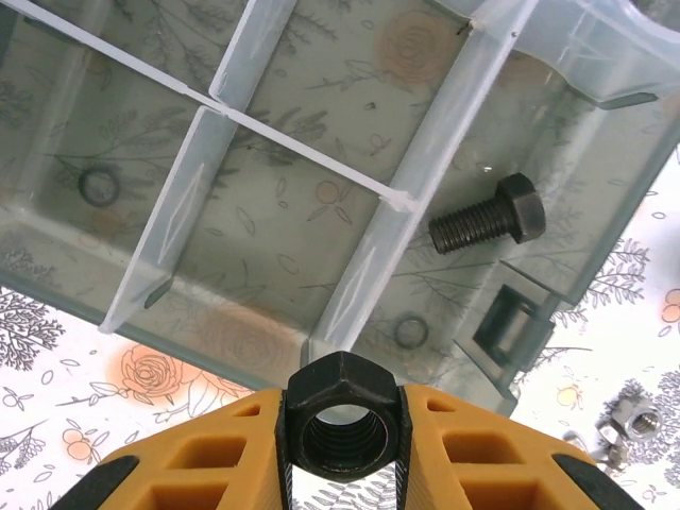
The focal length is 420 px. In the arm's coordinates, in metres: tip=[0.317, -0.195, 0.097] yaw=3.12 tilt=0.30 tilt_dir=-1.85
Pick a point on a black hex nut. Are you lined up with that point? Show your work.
Black hex nut: pixel (347, 452)
Spot straight below the gripper: (343, 410)
Offset right in the picture: about 0.000 m
Offset up in the picture: about -0.003 m
Picture right, in the arm's axes = (cos(yaw), sin(yaw)) = (cos(3.12), sin(3.12)) = (-1.000, 0.022)
Picture up, in the arm's axes = (-sin(yaw), cos(yaw)) = (-0.022, -1.000)
Move = offset right * picture right + offset up * picture up = 0.000 * (-1.000, 0.022) + (-0.003) * (-0.022, -1.000) = (0.000, 0.003) m
Target = tip + move = (0.317, -0.195) + (0.000, 0.003) = (0.317, -0.192) m
Distance to move = sqrt(0.000^2 + 0.003^2) = 0.003 m
Lined up (within 0.02 m)? 0.003 < 0.02, so yes
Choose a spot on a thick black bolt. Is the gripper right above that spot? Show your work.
Thick black bolt: pixel (515, 213)
Spot straight below the gripper: (343, 410)
Offset right in the picture: about 0.068 m
Offset up in the picture: about 0.039 m
Picture right, in the arm's axes = (cos(yaw), sin(yaw)) = (cos(3.12), sin(3.12)) = (-1.000, 0.022)
Picture up, in the arm's axes = (-sin(yaw), cos(yaw)) = (-0.022, -1.000)
Move = offset right * picture right + offset up * picture up = 0.068 * (-1.000, 0.022) + 0.039 * (-0.022, -1.000) = (-0.069, -0.038) m
Target = tip + move = (0.317, -0.195) + (-0.069, -0.038) = (0.248, -0.233) m
Distance to move = sqrt((-0.069)^2 + (-0.038)^2) = 0.079 m
Lined up (within 0.02 m)? 0.079 >= 0.02, so no
